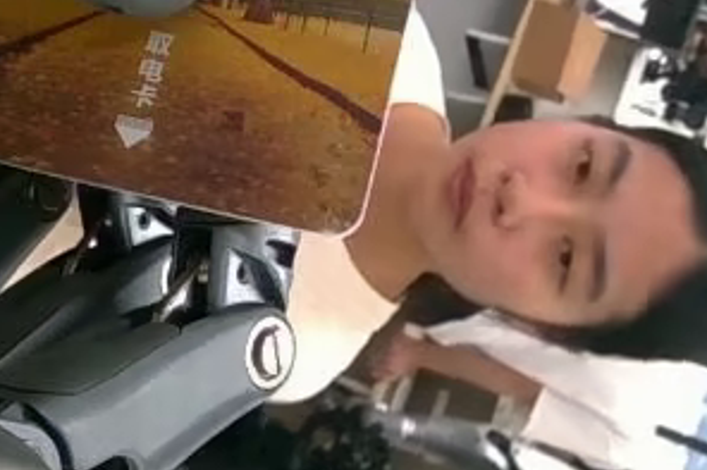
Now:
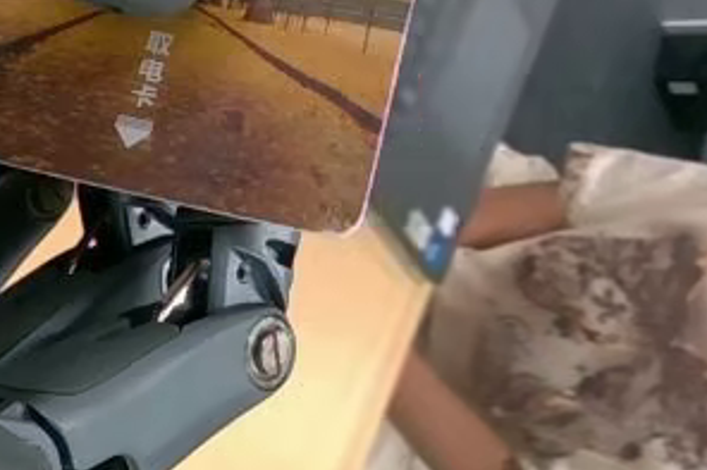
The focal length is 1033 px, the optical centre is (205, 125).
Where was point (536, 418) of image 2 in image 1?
hidden
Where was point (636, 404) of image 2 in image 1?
hidden
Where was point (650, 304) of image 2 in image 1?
hidden
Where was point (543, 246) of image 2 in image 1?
out of view
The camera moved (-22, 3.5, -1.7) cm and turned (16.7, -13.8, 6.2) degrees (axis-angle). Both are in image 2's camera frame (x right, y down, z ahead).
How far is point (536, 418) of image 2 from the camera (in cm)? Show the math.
In image 1: hidden, so can't triangulate
Depth by eye ~ 86.9 cm
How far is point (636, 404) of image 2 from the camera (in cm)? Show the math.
In image 1: hidden, so can't triangulate
Depth by eye ~ 82.6 cm
